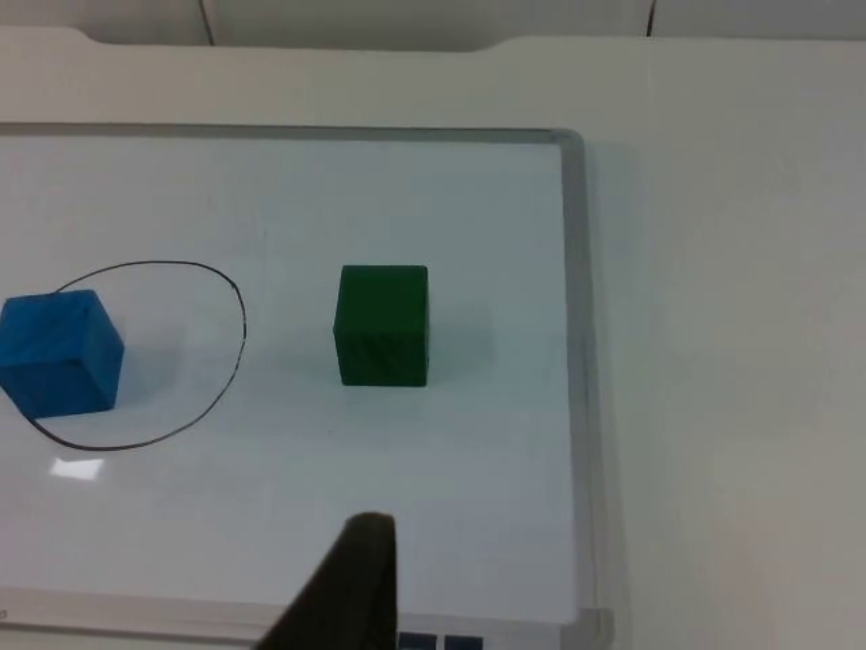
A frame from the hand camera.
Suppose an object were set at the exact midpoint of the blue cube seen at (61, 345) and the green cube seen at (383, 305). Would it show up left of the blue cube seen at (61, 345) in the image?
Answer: no
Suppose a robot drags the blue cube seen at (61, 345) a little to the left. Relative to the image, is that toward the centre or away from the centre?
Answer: away from the centre
